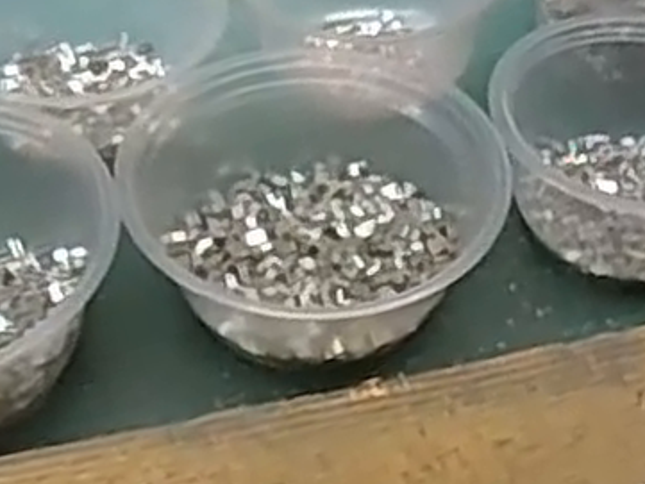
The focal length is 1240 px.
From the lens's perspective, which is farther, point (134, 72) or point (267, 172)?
point (134, 72)

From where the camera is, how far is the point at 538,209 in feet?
1.585

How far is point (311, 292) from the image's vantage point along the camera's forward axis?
44.5cm

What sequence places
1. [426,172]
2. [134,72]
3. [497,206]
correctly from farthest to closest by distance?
[134,72] > [426,172] > [497,206]

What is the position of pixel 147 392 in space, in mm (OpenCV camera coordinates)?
(-62, 53, 446)

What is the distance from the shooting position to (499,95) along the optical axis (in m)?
0.453

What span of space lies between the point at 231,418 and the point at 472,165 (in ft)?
0.411

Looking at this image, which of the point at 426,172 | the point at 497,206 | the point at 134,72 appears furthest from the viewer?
the point at 134,72

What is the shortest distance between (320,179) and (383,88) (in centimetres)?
4.4

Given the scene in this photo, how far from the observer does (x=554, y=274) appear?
1.565 feet

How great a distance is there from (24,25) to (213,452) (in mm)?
229

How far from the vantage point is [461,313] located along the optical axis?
0.462 meters

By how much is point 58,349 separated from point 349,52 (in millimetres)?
220

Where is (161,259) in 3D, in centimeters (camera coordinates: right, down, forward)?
(-5.1, 0.6, 39.9)

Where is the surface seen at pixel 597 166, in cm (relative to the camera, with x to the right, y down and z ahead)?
(11.1, -3.0, 49.3)

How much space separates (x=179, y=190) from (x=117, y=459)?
0.356 ft

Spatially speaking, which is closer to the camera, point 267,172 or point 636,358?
point 636,358

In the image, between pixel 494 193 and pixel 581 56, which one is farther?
pixel 581 56

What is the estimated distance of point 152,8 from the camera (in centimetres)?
56.7

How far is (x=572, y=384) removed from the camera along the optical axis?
43.0 cm

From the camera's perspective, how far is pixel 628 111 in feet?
1.731

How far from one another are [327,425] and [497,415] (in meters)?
0.058

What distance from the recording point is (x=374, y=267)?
45.0 cm
